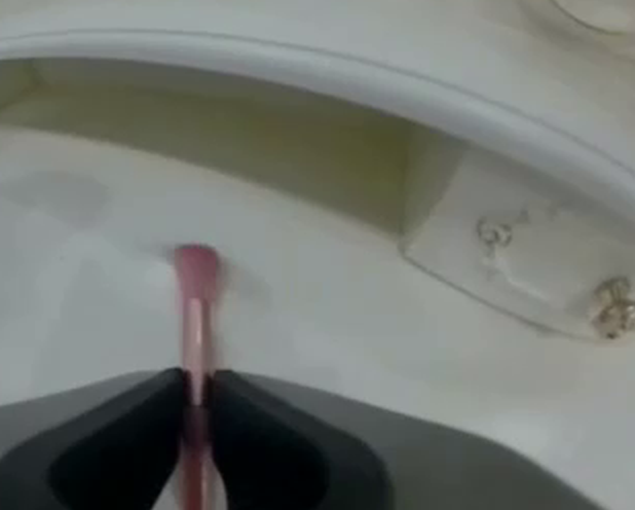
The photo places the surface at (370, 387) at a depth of 124 mm.
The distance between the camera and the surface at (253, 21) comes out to 96 mm.
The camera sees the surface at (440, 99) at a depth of 82 mm.
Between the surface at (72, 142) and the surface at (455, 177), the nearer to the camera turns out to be the surface at (455, 177).
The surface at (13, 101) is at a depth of 187 mm.
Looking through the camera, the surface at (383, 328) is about 139 mm away.
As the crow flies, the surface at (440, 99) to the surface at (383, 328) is 92 mm.
